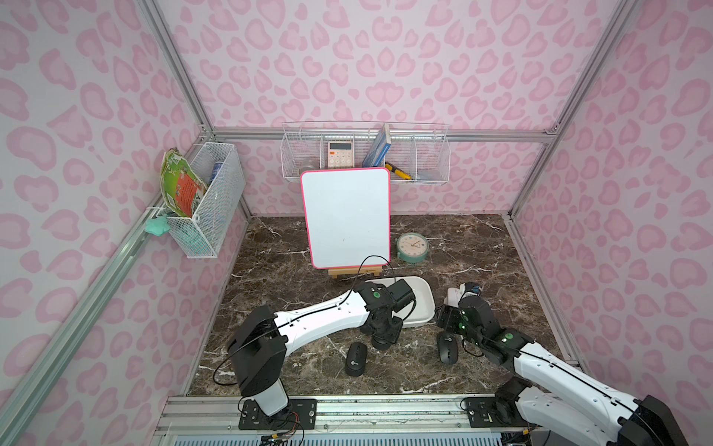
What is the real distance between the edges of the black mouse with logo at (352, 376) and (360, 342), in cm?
9.6
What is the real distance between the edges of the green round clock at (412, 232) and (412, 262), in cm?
12.5
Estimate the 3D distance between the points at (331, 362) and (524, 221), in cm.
98.4
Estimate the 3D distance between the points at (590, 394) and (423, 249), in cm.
66.7
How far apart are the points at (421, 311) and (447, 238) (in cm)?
35.2
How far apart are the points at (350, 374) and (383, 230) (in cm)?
45.8
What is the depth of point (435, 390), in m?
0.791
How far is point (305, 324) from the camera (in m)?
0.488
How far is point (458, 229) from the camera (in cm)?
118.2
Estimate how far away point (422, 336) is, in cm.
88.7
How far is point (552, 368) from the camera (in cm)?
51.9
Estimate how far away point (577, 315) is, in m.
0.915
